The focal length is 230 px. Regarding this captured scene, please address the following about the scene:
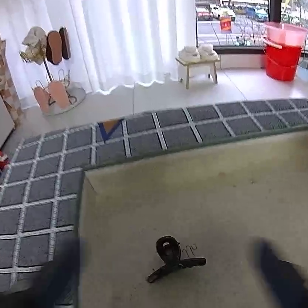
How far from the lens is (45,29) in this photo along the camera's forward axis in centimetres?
138.2

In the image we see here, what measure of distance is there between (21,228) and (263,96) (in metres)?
1.581

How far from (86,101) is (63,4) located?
781 mm

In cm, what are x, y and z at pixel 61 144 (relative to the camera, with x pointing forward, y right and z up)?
(30.0, -12.9, 1.6)

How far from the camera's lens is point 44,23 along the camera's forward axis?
134.9 centimetres

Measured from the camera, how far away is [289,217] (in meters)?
0.169

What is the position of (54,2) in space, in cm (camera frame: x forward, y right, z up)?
(125.5, -72.1, 109.9)

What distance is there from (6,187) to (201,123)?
26.9 cm

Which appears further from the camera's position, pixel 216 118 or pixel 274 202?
pixel 216 118

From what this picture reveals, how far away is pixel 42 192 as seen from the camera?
0.237 m

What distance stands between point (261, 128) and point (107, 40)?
5.005ft

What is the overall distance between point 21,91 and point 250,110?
1.895 metres

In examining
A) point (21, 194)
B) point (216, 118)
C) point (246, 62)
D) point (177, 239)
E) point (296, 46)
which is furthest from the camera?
point (246, 62)

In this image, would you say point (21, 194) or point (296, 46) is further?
point (296, 46)

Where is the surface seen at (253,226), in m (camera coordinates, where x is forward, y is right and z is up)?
(0.170, 0.083, -0.059)

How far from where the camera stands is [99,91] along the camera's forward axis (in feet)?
5.714

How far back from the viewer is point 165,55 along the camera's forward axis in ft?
5.270

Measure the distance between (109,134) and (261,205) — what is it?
0.204m

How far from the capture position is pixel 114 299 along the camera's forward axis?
0.460ft

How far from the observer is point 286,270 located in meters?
0.068

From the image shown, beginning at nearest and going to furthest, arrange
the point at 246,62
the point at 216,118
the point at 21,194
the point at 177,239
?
the point at 177,239 < the point at 21,194 < the point at 216,118 < the point at 246,62

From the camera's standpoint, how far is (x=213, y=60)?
4.794 feet

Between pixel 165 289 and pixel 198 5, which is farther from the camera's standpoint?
pixel 198 5
